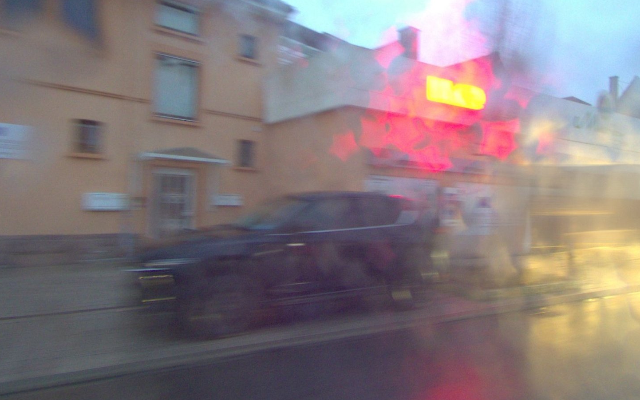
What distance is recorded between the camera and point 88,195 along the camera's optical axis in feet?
35.0

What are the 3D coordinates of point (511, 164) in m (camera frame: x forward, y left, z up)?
(13.21, -6.00, 1.07)

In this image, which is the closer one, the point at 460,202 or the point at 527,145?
the point at 460,202

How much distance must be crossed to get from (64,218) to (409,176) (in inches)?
325

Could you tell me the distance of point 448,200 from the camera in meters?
11.6

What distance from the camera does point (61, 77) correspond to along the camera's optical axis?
10375 millimetres

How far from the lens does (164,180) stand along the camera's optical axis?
468 inches

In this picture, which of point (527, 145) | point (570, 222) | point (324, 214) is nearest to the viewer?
point (324, 214)

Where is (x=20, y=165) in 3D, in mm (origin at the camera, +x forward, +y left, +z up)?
(9987, 6365, 718)

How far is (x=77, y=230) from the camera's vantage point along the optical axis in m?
10.6

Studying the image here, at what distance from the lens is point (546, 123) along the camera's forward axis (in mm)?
13785

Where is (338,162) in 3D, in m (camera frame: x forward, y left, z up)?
(10.64, -0.47, 0.88)

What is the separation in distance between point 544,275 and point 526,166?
6739 mm

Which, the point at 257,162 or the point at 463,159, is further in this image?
the point at 257,162

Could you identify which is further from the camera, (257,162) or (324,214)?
(257,162)

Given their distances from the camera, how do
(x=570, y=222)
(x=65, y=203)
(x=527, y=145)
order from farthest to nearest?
(x=527, y=145)
(x=570, y=222)
(x=65, y=203)

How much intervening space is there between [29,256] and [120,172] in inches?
101

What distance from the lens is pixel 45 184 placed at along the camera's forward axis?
404 inches

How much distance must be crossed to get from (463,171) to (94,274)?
386 inches

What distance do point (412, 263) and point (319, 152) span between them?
556 centimetres

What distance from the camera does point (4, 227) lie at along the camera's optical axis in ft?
32.3

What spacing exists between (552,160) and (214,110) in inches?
395

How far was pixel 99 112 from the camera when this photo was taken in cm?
1083
